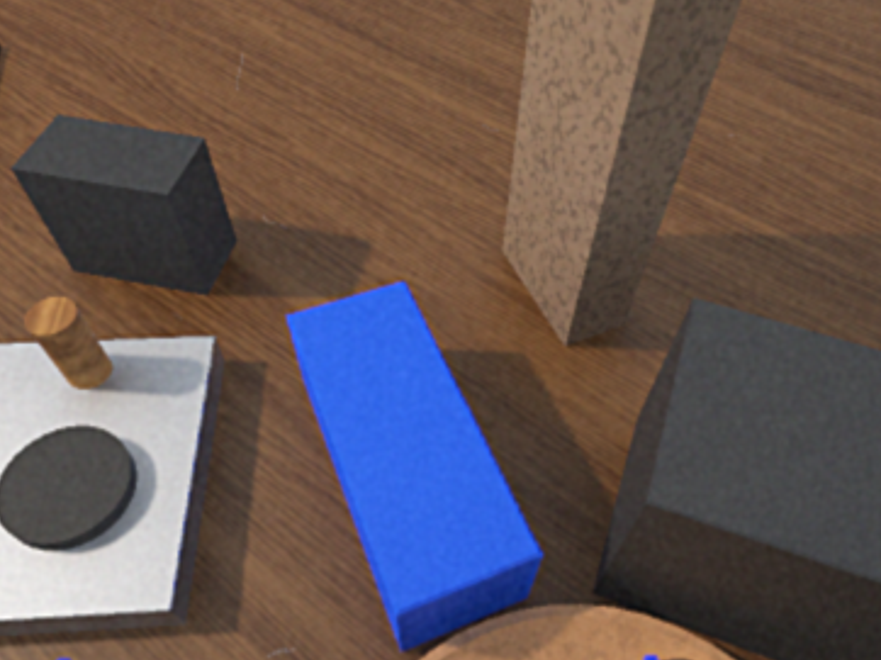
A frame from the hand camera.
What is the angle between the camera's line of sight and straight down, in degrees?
38 degrees
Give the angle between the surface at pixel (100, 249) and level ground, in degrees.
90 degrees
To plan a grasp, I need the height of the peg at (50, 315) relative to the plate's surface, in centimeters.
3.6 centimeters
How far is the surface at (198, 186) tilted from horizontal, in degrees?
90 degrees
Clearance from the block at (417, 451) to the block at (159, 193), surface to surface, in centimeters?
7.1 centimeters
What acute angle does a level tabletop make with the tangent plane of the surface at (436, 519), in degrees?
0 degrees
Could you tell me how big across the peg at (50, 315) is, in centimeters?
1.8 centimeters
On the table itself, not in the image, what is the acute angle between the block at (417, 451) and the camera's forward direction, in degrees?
23 degrees
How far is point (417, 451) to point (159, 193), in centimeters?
15.4 centimeters
